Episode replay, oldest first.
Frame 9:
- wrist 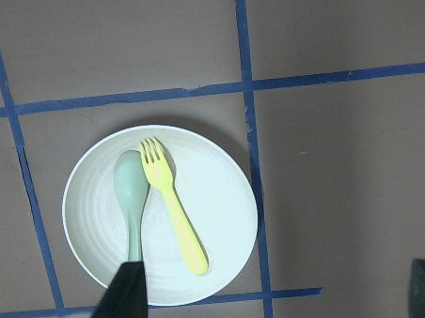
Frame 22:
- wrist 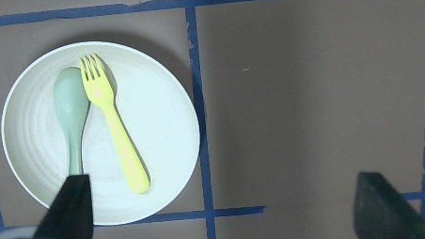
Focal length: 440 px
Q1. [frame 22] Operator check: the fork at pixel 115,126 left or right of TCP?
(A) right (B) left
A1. B

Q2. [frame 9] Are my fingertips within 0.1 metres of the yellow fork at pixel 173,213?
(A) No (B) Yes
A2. A

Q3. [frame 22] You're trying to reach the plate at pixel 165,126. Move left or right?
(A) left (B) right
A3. A

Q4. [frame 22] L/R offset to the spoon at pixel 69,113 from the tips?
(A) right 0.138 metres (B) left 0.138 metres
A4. B

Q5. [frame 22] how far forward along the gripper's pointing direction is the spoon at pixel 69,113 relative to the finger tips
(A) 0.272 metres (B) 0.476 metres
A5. A

